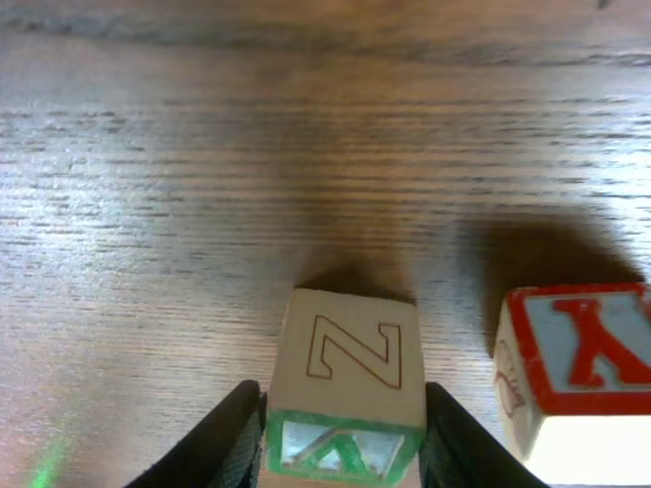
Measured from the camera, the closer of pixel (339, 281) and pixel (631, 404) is pixel (631, 404).
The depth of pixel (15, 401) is 15.7cm.
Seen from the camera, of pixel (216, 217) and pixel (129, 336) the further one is pixel (129, 336).
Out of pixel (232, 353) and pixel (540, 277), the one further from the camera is pixel (232, 353).
